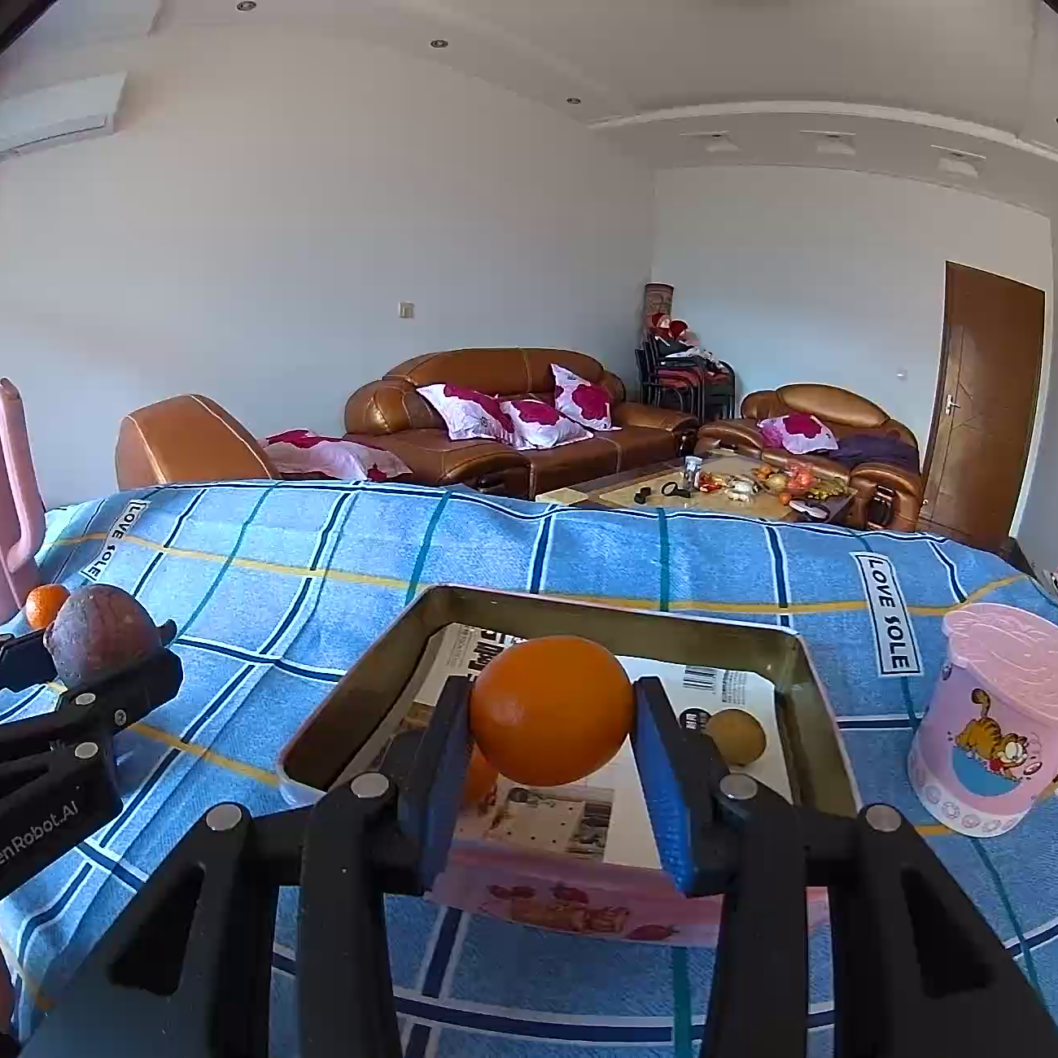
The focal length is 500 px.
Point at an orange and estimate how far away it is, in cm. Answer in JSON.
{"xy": [553, 699], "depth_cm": 10.4}
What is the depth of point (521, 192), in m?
2.709
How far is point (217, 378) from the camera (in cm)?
183.2
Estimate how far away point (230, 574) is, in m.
0.318
